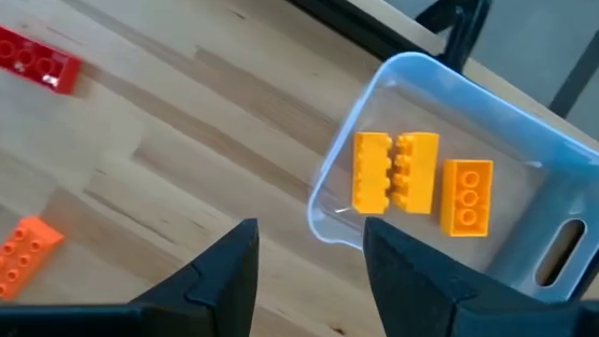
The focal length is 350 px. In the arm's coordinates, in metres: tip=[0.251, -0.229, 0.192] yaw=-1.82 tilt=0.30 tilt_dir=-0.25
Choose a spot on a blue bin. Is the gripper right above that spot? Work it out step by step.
Blue bin: at (534, 204)
Where the gripper would land: (294, 181)
Offset right in the picture ≈ 0.219 m
Offset up in the picture ≈ -0.020 m
Picture right, in the arm's axes = (cos(yaw), sin(yaw)) = (cos(-1.82), sin(-1.82)) = (-0.247, -0.969)
Picture up, in the arm's axes = (-sin(yaw), cos(yaw)) = (0.969, -0.247)
Move = offset right · picture right + offset up · picture up = 0.219 · (-0.247, -0.969) + (-0.020) · (0.969, -0.247) = (-0.073, -0.207) m
Target = tip + move = (0.251, -0.229) + (-0.073, -0.207) = (0.178, -0.436) m
Length of the move = √((-0.073)² + (-0.207)²) = 0.219 m
Lined up (within 0.02 m)? 0.219 ≥ 0.02, so no
